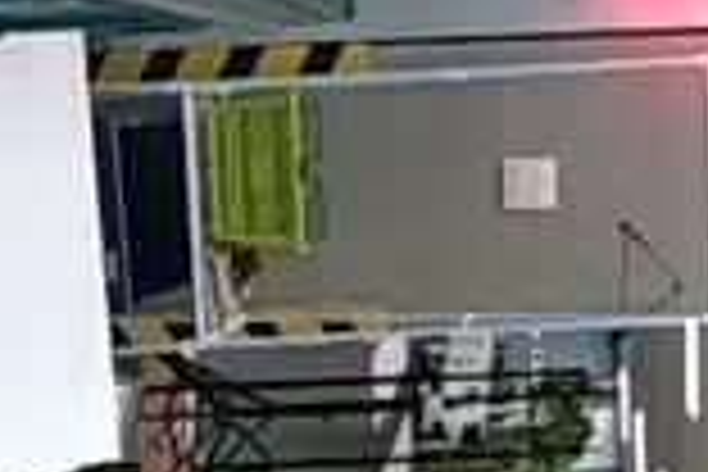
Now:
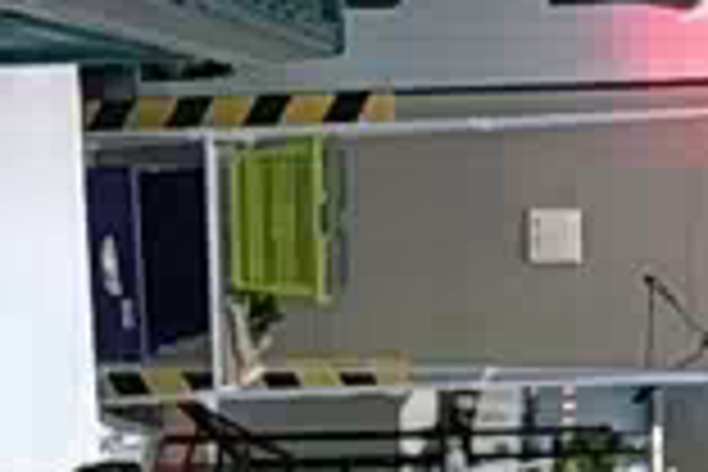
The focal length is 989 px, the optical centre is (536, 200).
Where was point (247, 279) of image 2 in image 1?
[228, 230]
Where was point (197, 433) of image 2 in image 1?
[176, 382]
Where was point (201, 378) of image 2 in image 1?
[184, 329]
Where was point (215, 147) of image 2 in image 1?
[192, 100]
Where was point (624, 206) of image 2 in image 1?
[597, 154]
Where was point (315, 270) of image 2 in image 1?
[295, 220]
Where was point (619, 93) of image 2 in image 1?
[589, 42]
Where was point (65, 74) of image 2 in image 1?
[74, 39]
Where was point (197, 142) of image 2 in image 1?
[174, 96]
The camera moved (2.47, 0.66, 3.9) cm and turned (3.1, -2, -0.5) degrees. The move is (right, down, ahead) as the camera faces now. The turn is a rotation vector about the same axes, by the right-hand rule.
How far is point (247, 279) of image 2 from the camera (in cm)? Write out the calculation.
Match in image 1: (228, 230)
Lens distortion: small
Without the rotation = (228, 230) rotated by (-3.1, 2, 0.5) degrees = (264, 281)
Parallax in x = 264 - 247 = 17 px
Pixels from centre = 264 - 536 = -272 px
Depth = (focal length × move right - pixels from centre × move ahead) / parallax = (989 × 2.47 - (-272) × 3.9) / 17 = (2442.83 - (-1060.8)) / 17 = 3503.63 / 17 = 206.1 cm
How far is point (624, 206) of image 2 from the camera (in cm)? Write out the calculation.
Match in image 1: (597, 154)
Lens distortion: small
Without the rotation = (597, 154) rotated by (-3.1, 2, 0.5) degrees = (632, 208)
Parallax in x = 632 - 624 = 8 px, too small to triangulate
Estimated depth ≈ 233.6 cm
